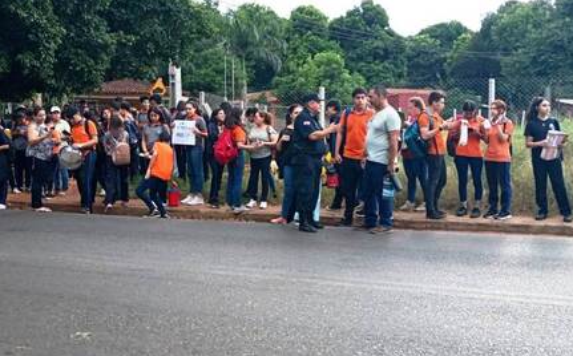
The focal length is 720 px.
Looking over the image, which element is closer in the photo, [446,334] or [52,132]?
[446,334]

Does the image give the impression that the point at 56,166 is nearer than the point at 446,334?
No

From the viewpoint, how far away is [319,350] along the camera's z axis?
4.78 m

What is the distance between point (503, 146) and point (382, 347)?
6.39m

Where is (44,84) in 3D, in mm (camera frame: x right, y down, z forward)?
(-5468, -2122, 16302)

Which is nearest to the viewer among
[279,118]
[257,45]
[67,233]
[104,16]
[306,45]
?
[67,233]

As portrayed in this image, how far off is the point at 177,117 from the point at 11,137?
368cm

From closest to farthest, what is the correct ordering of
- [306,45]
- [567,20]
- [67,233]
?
1. [67,233]
2. [567,20]
3. [306,45]

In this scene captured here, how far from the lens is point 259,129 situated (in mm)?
11841

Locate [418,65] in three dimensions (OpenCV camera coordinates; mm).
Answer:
(14483, -12362, 78336)

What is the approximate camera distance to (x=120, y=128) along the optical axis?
39.7 feet

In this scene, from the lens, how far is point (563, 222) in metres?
10.0

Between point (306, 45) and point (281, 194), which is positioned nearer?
point (281, 194)

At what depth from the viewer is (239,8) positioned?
63.2 metres

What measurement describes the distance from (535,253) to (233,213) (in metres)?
5.02

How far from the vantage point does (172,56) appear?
60.7 ft

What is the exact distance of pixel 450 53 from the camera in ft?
253

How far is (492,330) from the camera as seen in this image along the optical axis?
17.0 feet

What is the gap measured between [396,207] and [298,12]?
67915 millimetres

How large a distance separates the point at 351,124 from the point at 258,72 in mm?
56223

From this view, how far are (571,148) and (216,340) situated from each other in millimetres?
10067

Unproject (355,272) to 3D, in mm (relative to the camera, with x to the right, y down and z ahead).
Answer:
(686, 941, 7121)

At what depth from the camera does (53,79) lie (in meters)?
15.6
